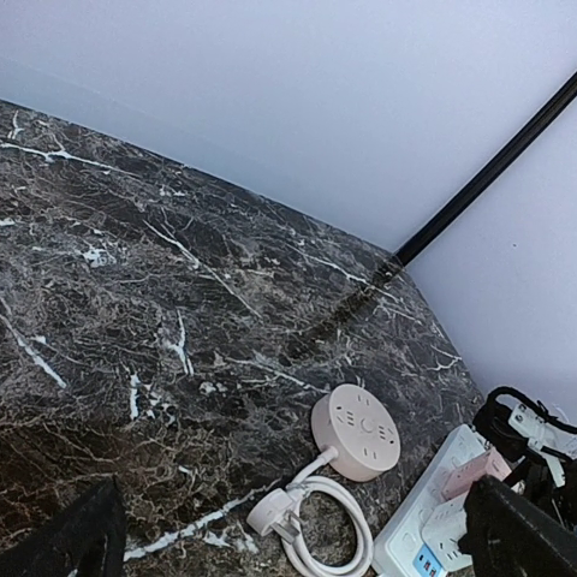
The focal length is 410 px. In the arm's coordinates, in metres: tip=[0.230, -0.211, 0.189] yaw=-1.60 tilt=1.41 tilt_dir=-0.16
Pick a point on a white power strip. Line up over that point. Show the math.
White power strip: at (402, 553)
Where the gripper would land: below the picture
Offset right in the picture ≈ 0.231 m
Offset up in the picture ≈ 0.066 m
Picture right, in the arm's axes = (cos(yaw), sin(yaw)) = (cos(-1.60), sin(-1.60)) = (-0.029, -1.000)
Picture up, in the arm's axes = (-sin(yaw), cos(yaw)) = (1.000, -0.029)
Move = offset right × picture right + offset up × picture up = 0.231 × (-0.029, -1.000) + 0.066 × (1.000, -0.029) = (0.059, -0.233) m
Goal = tip + move = (0.230, -0.211) + (0.059, -0.233) = (0.289, -0.444) m
Length of the move = √(0.059² + (-0.233)²) = 0.240 m
Already lined up (within 0.02 m)? 0.240 ≥ 0.02, so no
